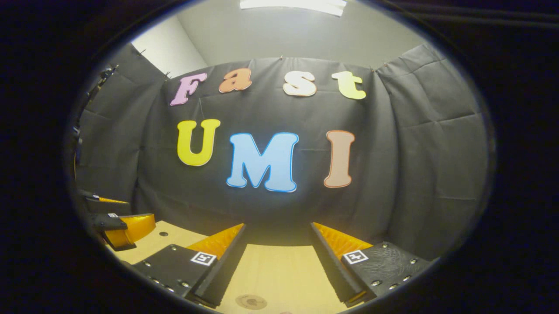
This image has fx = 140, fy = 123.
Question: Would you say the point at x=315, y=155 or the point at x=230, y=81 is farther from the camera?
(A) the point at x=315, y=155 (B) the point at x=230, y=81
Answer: B

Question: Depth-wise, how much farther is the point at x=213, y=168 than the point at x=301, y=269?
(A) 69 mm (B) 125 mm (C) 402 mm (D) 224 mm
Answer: D

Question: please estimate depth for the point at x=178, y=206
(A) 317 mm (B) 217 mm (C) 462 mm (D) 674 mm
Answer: D

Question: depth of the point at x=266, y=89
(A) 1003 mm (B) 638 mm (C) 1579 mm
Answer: B

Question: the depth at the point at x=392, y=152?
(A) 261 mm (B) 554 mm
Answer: B

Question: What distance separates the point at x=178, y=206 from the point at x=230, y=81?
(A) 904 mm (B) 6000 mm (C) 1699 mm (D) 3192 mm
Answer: A

